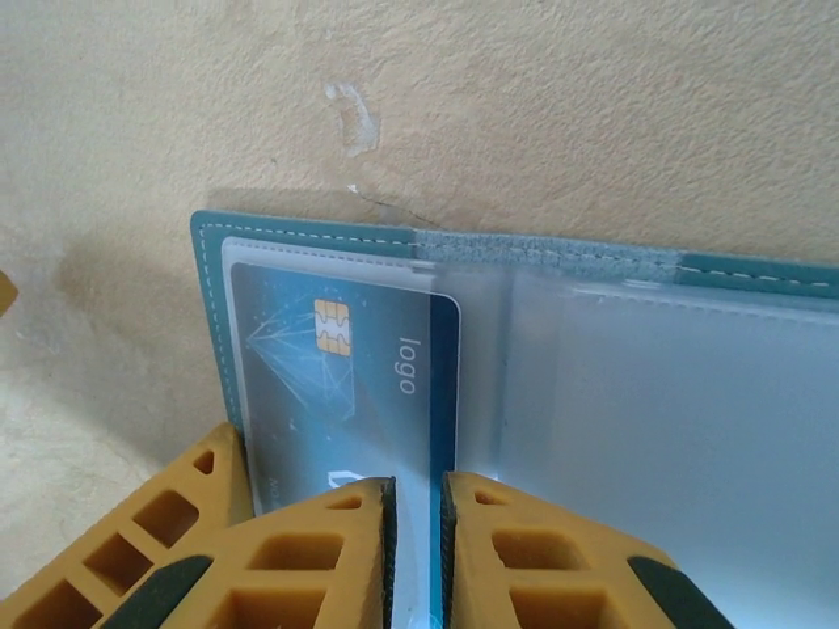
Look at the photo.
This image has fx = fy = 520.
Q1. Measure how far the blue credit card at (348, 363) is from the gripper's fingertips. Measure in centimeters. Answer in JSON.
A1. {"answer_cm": 2.9}

